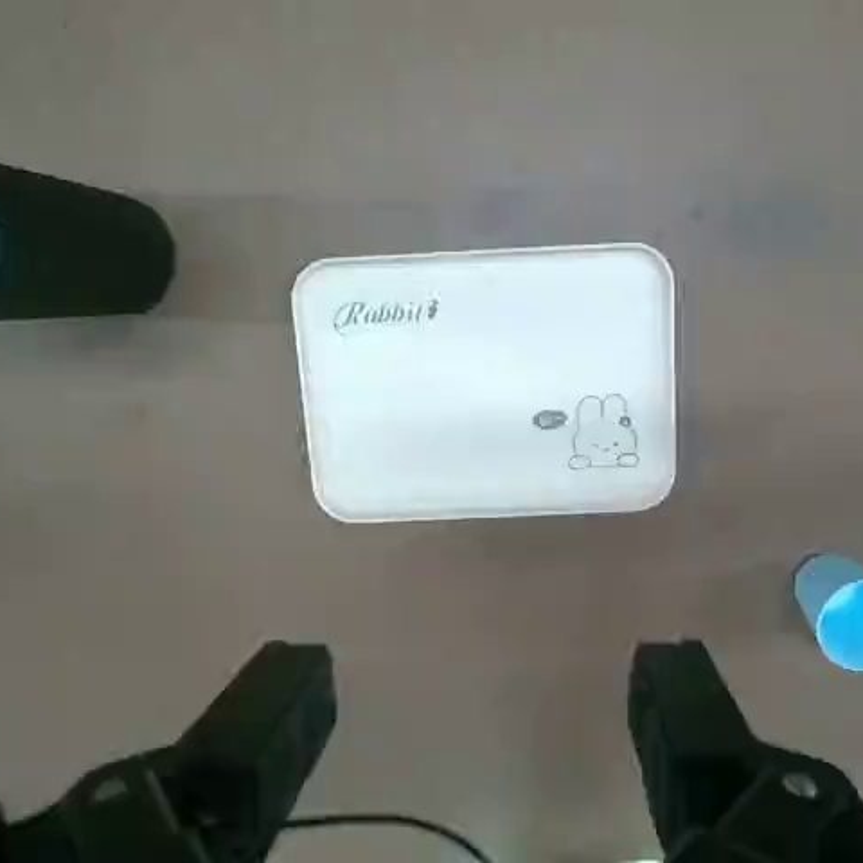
### Does the bare white tray near <482, 382> come in wider than 10 cm? Write 1 for yes and 0 for no.
1

### Pretend the robot grabs the bare white tray near <482, 382> and brings it to the blue cup. Does the gripper carry it left or right in the frame?
Right

### Looking at the frame, which way is the bare white tray near <482, 382> from the blue cup, up or down?
Up

